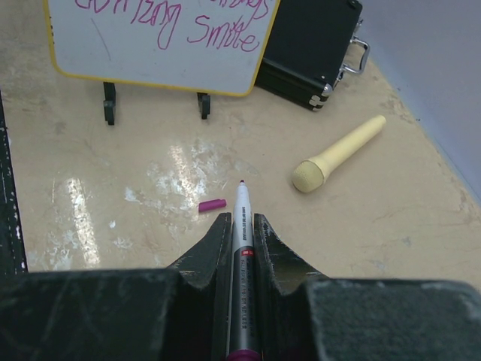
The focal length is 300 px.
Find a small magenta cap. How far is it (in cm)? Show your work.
Position in the image: (218, 203)
Edge pixels: (198, 208), (225, 201)
Span in the image = √((225 − 198)² + (208 − 201)²) = 28 px
Physical span ≈ 4.1 cm
Depth = focal length × physical span / span in the image = 300 × 4.1 / 28 = 43.9 cm
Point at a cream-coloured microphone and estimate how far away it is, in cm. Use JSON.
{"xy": [310, 176], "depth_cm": 44.3}
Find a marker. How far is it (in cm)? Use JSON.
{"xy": [243, 336], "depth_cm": 8.4}
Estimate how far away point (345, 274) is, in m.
0.432
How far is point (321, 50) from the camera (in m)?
0.540
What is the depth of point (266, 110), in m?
0.537
